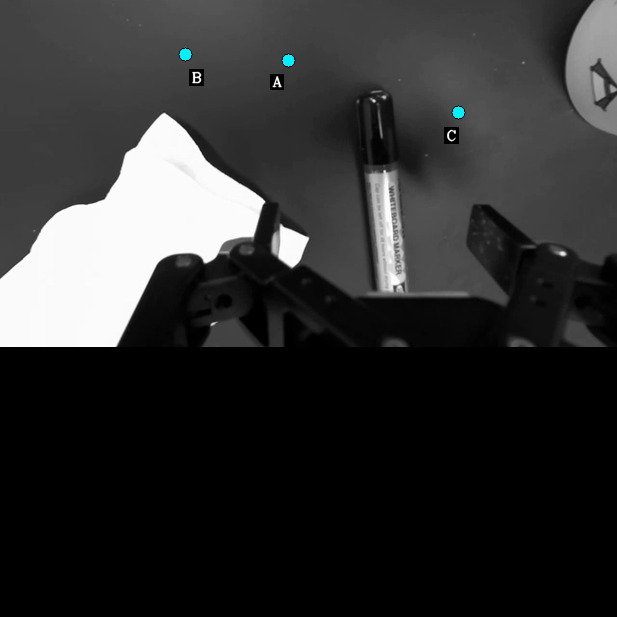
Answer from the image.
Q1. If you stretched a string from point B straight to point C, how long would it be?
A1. 14.1 cm

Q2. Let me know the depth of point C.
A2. 18.5 cm

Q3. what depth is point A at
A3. 17.4 cm

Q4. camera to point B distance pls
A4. 17.2 cm

